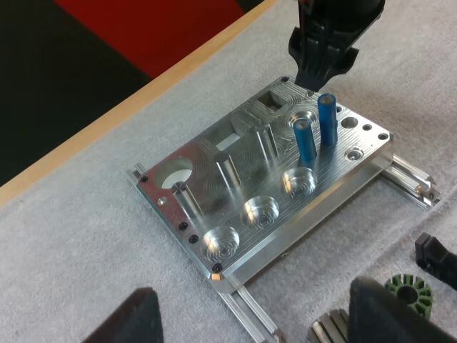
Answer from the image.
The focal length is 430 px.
Prompt: Knock the blue cylinder located at (325, 101) into the green toothed gear: which way does the green toothed gear go on camera, left or right?
Response: right

Prompt: If the green toothed gear is struck on the side facing toward the blue cylinder located at (325, 101), which way does it get knocked from the camera's view, right or left?
Response: right

Prompt: Cropping in from just one edge, from which edge, top or bottom, would the green toothed gear survive longer than the blue cylinder located at (325, 101)?
Response: top

